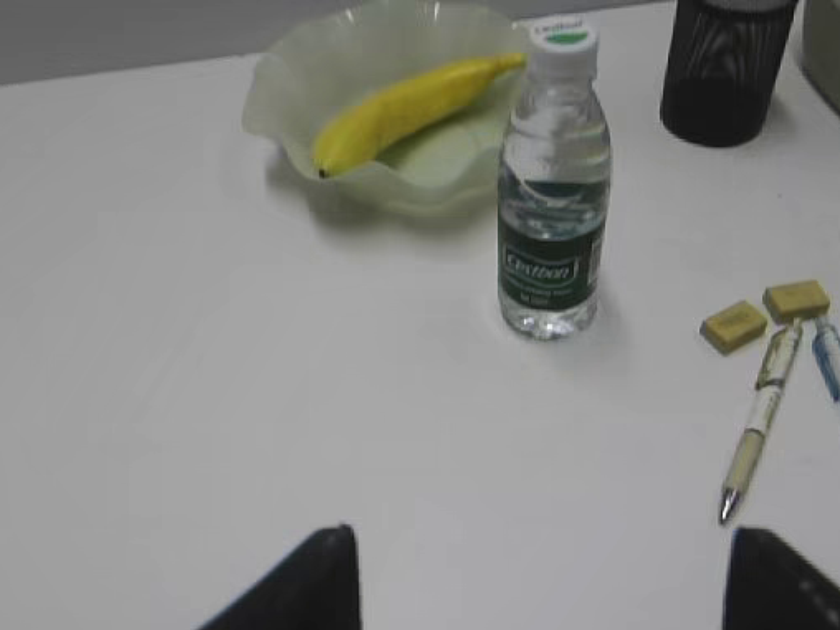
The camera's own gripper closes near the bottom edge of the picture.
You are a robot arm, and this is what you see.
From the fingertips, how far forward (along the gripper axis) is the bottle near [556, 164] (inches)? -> ~11.7 inches.
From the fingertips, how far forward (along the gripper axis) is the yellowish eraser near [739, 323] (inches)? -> ~13.6 inches.
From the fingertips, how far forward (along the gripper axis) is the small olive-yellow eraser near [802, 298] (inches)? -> ~14.3 inches.
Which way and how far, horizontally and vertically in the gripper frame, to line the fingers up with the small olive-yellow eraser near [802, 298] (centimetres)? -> Right by 16.0 centimetres and down by 5.8 centimetres.
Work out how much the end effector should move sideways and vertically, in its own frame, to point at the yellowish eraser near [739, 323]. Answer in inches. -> Right by 4.7 inches and down by 2.7 inches.
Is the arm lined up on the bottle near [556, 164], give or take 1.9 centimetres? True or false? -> False.
